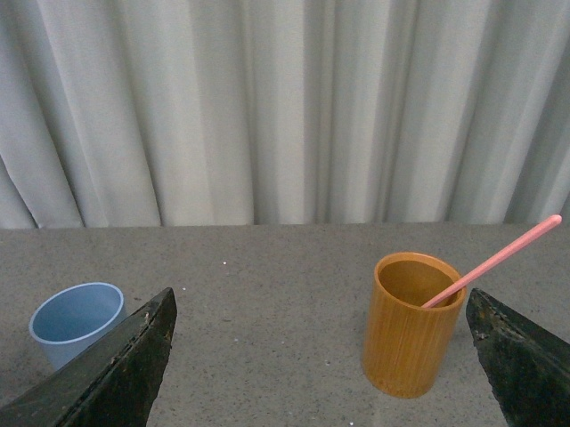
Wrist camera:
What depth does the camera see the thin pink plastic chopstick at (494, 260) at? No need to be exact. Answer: about 12 in
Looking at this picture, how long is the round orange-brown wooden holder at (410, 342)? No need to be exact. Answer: about 6 in
